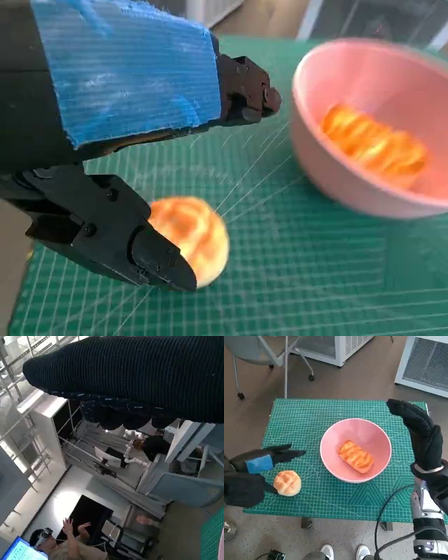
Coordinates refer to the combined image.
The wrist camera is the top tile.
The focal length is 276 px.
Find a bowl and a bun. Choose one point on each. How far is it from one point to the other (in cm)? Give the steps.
Bowl: pixel (329, 181), depth ~ 23.0 cm
Bun: pixel (198, 235), depth ~ 20.8 cm
Gap across the image ~ 11.5 cm
Depth gap = 23.0 - 20.8 = 2.2 cm
Total distance = sqrt(gap across the image**2 + depth gap**2) = sqrt(11.5**2 + 2.2**2) = 11.7 cm
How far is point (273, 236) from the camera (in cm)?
25.8
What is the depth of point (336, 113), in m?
0.279
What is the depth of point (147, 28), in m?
0.063
